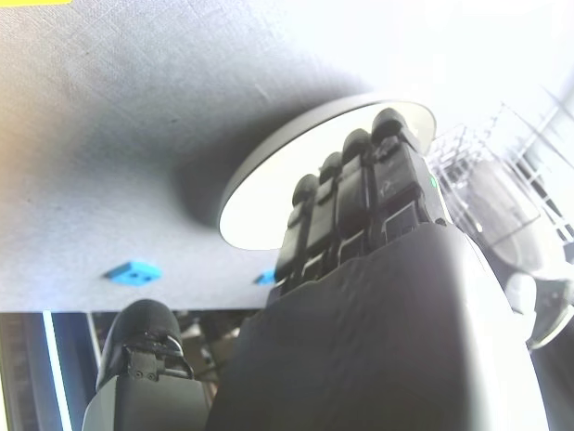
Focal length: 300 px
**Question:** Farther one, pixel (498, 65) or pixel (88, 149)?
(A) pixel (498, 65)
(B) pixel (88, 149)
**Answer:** A

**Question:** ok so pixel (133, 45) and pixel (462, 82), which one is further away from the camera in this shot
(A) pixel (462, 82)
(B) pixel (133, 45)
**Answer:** A

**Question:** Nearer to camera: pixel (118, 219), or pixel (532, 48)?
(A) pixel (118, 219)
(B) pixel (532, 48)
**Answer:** A

